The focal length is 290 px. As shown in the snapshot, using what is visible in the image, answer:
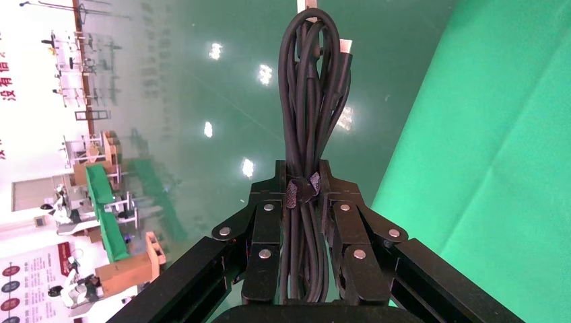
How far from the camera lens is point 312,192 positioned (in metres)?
0.15

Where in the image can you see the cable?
(312, 134)

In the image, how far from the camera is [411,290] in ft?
0.32

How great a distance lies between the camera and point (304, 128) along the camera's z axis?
150 mm

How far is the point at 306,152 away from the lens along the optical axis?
0.15 m

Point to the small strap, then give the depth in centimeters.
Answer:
[301, 191], 15.2 centimeters
